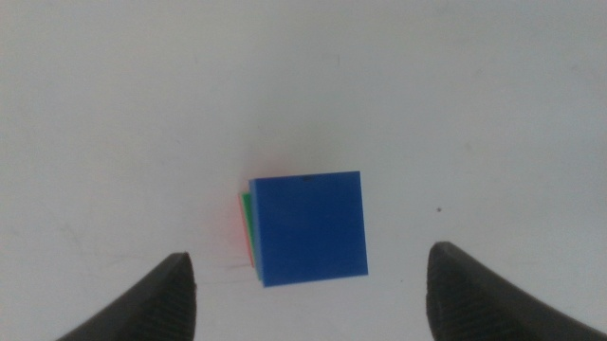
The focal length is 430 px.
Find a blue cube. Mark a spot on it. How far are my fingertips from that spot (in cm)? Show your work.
Where the fingertips would meet: pixel (317, 282), depth ≈ 11.9 cm
Blue cube: pixel (308, 225), depth ≈ 20.0 cm
Forward = object depth - fingertip depth = 20.0 - 11.9 = 8.1 cm
Right of the fingertips ≈ -0.1 cm
Down from the fingertips ≈ -0.5 cm
Straight-line distance = √(forward² + right² + down²) = √(8.1² + (-0.1)² + (-0.5)²) = 8.1 cm
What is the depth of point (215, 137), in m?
0.33
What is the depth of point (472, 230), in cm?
37.8
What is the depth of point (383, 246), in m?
0.36
